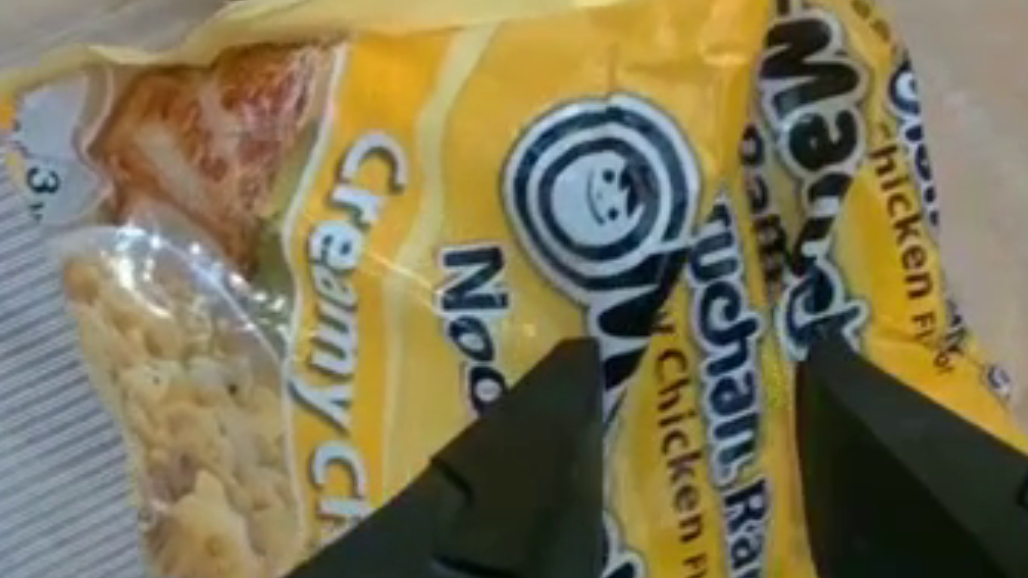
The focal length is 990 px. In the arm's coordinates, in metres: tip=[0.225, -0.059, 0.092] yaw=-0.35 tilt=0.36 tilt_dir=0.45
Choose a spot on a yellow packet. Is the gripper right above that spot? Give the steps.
Yellow packet: at (564, 200)
Spot straight below the gripper: (683, 368)
Gap right in the picture ≈ -0.015 m
Gap up in the picture ≈ 0.021 m
Picture right, in the arm's axes = (cos(yaw), sin(yaw)) = (cos(-0.35), sin(-0.35)) = (0.939, -0.343)
Picture up, in the arm's axes = (-sin(yaw), cos(yaw)) = (0.343, 0.939)
Move = gap right × picture right + gap up × picture up = -0.015 × (0.939, -0.343) + 0.021 × (0.343, 0.939) = (-0.007, 0.025) m
Goal = tip + move = (0.225, -0.059) + (-0.007, 0.025) = (0.218, -0.034) m
Length of the move = √((-0.007)² + 0.025²) = 0.026 m
Lined up (within 0.02 m)? 0.026 ≥ 0.02, so no
